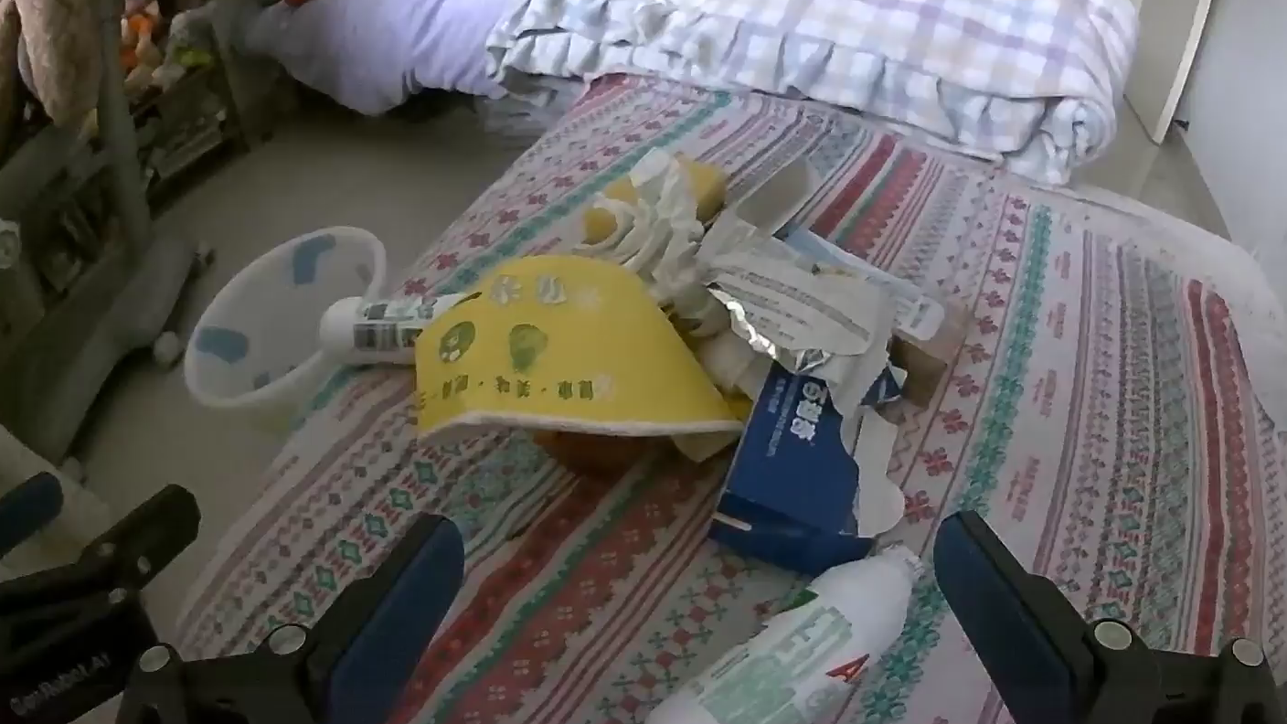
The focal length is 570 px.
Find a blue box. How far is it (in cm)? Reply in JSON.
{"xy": [787, 504], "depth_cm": 20.0}
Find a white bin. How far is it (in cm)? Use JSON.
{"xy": [253, 355], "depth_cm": 37.3}
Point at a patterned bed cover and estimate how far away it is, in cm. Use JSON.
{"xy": [1097, 417], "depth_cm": 26.7}
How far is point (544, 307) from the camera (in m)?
0.196
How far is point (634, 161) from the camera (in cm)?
42.2
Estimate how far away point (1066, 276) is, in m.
0.350
